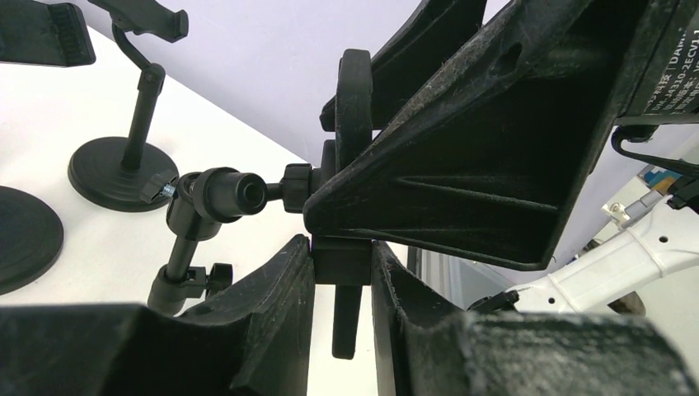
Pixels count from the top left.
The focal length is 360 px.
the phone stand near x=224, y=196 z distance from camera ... 0.157 m
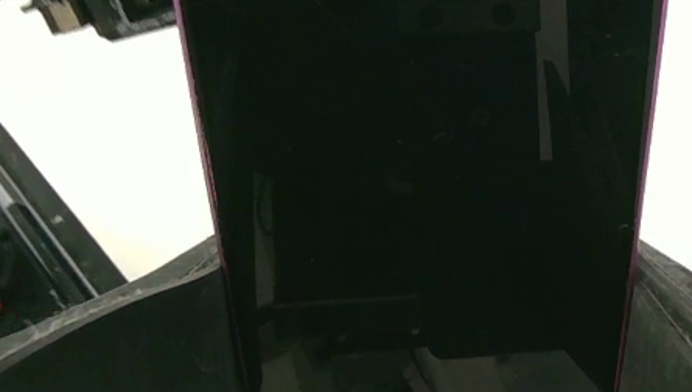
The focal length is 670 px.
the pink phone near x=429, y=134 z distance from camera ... 0.098 m
